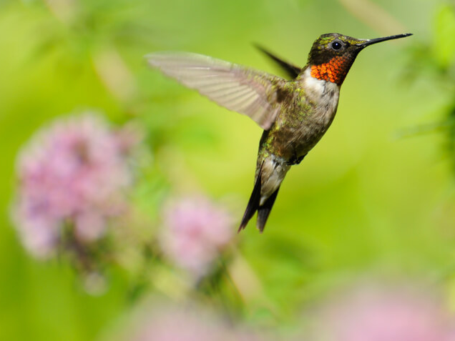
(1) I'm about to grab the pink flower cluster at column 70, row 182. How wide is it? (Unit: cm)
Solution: approximately 4.9 centimeters
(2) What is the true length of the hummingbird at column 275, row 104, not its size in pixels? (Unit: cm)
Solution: approximately 7.7 centimeters
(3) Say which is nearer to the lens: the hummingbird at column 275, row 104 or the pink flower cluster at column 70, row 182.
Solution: the hummingbird
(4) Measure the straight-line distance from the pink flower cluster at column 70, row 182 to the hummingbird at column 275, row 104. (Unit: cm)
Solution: approximately 13.1 centimeters
